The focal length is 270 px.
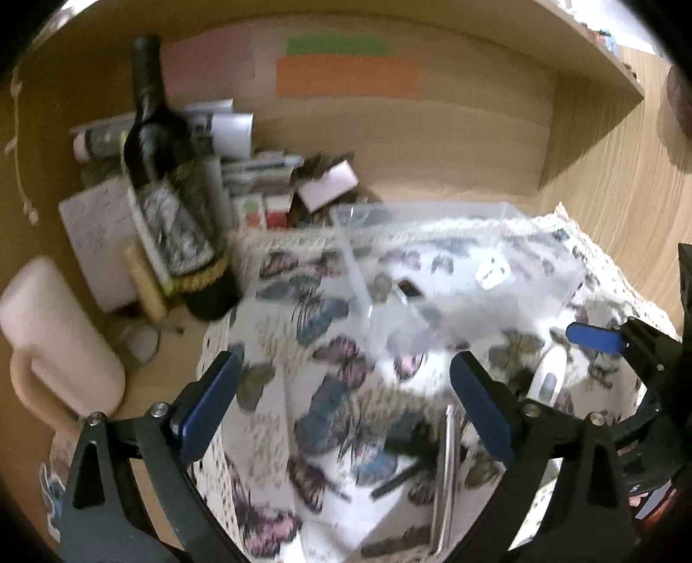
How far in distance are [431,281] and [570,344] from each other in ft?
0.63

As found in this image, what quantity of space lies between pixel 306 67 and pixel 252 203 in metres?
0.21

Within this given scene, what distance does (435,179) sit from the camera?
41.4 centimetres

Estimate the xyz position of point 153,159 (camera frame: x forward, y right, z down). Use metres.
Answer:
(0.152, -0.151, -0.095)

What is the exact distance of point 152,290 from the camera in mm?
240

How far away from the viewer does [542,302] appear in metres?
0.22

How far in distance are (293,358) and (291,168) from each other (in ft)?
0.63

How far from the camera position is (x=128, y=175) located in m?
0.15

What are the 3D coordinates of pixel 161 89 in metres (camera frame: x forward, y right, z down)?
(0.137, -0.152, -0.157)

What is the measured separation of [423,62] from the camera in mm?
283

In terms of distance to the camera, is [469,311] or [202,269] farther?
[202,269]

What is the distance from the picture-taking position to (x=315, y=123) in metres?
0.33

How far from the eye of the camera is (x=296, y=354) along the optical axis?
0.23 meters

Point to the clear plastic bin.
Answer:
(454, 277)

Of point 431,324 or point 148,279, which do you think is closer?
point 431,324

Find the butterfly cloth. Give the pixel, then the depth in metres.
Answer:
(329, 412), 0.184 metres

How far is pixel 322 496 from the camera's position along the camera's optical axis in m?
0.13

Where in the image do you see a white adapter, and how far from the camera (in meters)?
(493, 273), 0.265 meters

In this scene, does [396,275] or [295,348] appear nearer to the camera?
[295,348]

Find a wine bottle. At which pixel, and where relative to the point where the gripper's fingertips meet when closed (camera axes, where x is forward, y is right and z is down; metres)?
[173,186], offset (0.039, -0.136, -0.108)

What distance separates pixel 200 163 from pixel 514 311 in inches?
12.47
